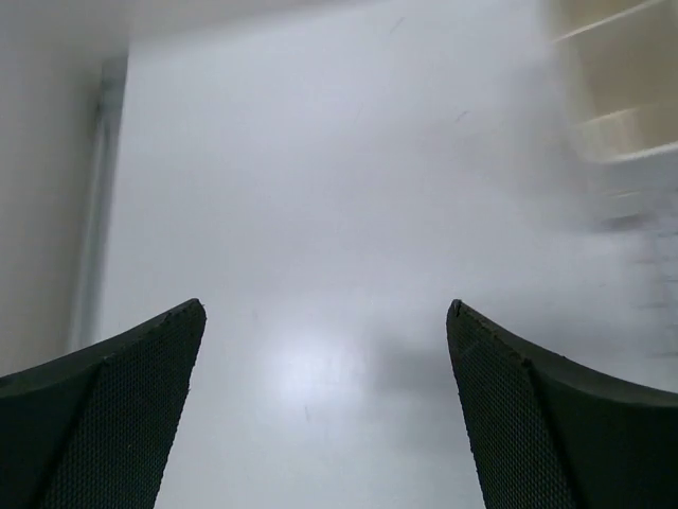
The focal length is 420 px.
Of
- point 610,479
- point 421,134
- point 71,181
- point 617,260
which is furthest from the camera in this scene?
point 71,181

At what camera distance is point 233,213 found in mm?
350

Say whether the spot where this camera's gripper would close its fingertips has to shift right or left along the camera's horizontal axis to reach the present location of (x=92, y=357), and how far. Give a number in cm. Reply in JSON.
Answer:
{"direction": "left", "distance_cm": 4.8}

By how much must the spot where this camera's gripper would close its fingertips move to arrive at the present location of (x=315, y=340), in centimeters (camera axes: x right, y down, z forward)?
(-1.2, 4.5, 16.1)

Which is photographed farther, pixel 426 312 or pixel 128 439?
pixel 426 312

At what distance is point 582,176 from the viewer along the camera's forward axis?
0.290 meters

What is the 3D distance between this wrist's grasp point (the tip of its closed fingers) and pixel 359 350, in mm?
162

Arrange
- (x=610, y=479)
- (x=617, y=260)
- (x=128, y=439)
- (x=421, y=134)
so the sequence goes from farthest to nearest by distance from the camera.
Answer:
(x=421, y=134) > (x=617, y=260) > (x=128, y=439) > (x=610, y=479)

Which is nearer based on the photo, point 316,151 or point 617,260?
point 617,260

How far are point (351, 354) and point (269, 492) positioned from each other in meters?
0.114

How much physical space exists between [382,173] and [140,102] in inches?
9.99

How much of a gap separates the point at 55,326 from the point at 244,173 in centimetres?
24.3

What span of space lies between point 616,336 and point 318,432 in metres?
0.209

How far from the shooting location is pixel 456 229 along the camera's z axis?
11.95 inches

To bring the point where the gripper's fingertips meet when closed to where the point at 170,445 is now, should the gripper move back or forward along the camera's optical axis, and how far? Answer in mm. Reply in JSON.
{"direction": "back", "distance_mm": 29}

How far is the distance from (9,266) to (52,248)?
0.045m

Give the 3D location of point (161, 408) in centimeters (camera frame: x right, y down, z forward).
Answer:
(-4.9, 4.1, 11.3)

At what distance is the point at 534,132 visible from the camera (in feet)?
0.998

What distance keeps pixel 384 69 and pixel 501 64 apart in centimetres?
9.2

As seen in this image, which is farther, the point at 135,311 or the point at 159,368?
the point at 135,311

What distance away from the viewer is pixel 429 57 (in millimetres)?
336

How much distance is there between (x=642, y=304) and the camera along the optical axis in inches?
10.45

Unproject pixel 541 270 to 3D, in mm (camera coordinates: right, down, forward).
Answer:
(139, 9, 284)

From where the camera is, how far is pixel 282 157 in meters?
0.350

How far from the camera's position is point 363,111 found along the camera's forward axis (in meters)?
0.341

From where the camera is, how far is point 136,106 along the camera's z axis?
1.317 feet

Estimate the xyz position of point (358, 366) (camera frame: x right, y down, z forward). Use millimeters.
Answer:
(14, 78, 300)
